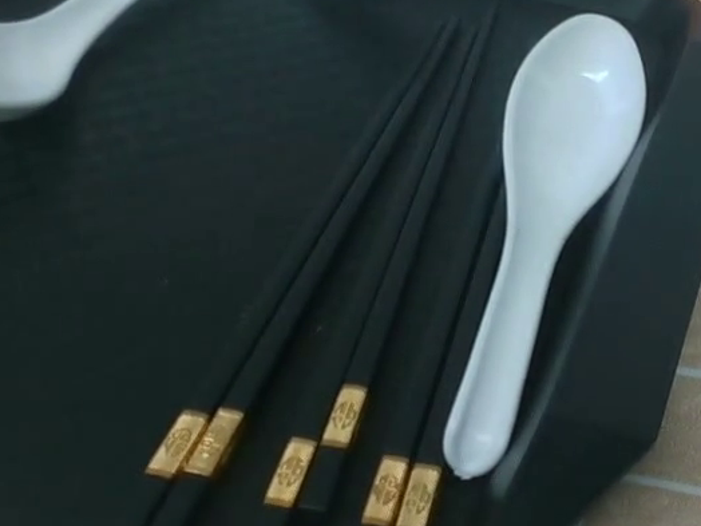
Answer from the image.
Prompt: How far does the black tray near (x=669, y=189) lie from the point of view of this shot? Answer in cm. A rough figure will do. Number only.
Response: 31

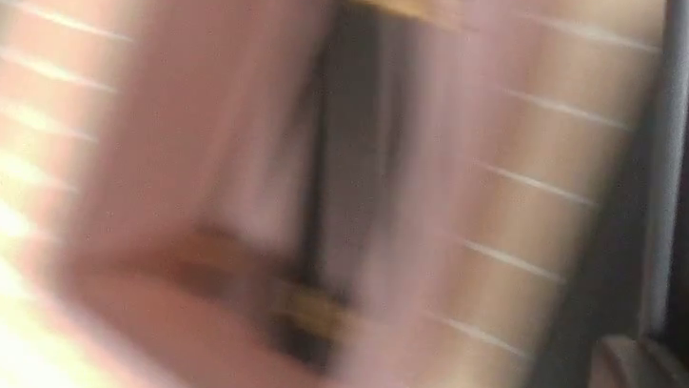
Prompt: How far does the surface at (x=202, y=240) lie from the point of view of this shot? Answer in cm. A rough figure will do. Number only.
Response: 47

